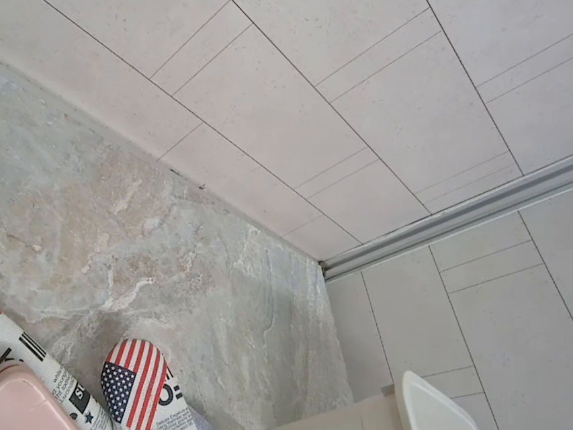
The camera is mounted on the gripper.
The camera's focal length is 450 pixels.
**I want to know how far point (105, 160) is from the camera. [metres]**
0.47m

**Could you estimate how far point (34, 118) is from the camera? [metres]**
0.40m

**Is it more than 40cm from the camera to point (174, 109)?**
Yes

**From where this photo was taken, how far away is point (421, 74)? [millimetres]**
591mm

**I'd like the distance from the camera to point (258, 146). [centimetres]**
62cm

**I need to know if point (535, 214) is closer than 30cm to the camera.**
No

